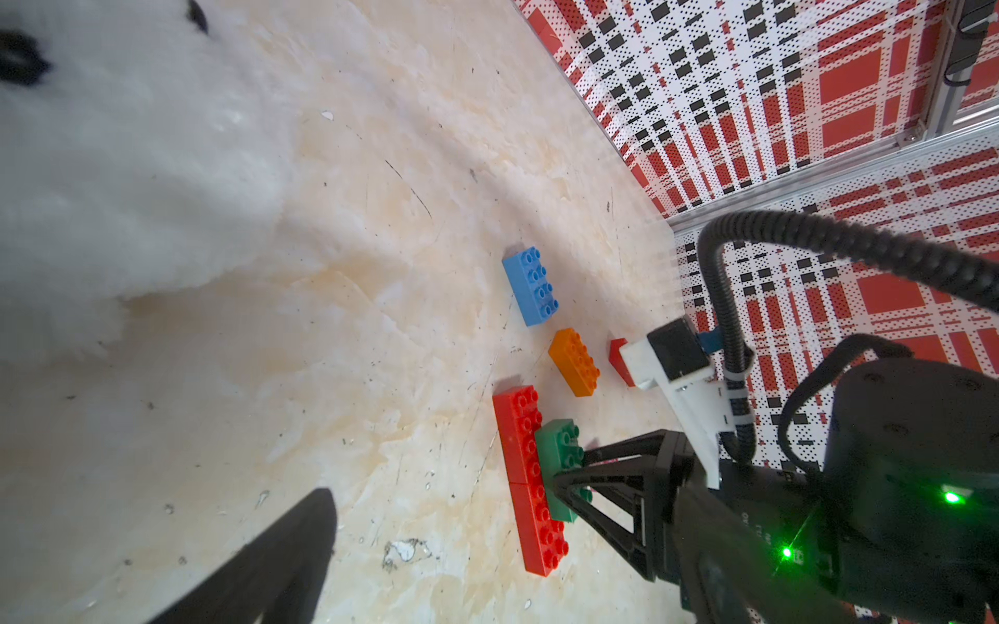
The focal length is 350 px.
If a tool sits on the right side of the orange brick near (570, 356) in the camera's view and pushes it sideways, will the orange brick near (570, 356) move away from the gripper? no
Should someone who says the orange brick near (570, 356) appears right of the gripper in the wrist camera view be corrected? no
Sweeping your gaze up the frame from its lower edge, which would you notice first, the green brick near (560, 453) or the orange brick near (570, 356)? the green brick
After mirroring the image top-to-bottom, which would appear higher, the orange brick near (570, 356) or the green brick near (560, 453)? the green brick
